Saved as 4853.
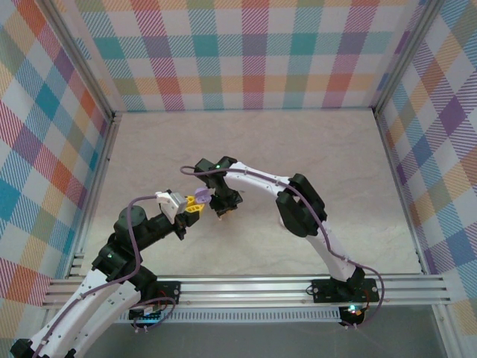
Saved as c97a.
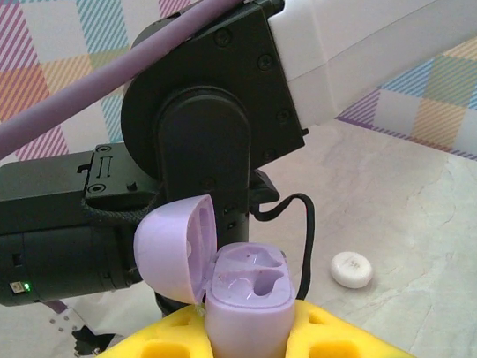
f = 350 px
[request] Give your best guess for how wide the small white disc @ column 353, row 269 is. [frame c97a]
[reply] Somewhere near 4.8 centimeters.
